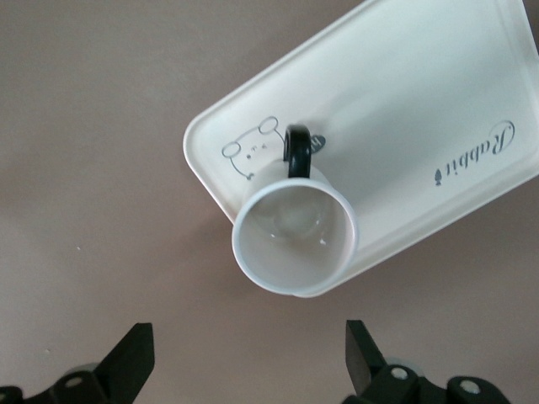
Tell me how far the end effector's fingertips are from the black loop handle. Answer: 0.126 meters
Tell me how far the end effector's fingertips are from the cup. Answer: 0.177 meters
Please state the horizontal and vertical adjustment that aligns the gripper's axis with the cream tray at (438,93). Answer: right by 0.160 meters and up by 0.151 meters
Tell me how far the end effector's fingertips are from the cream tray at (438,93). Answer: 0.262 meters
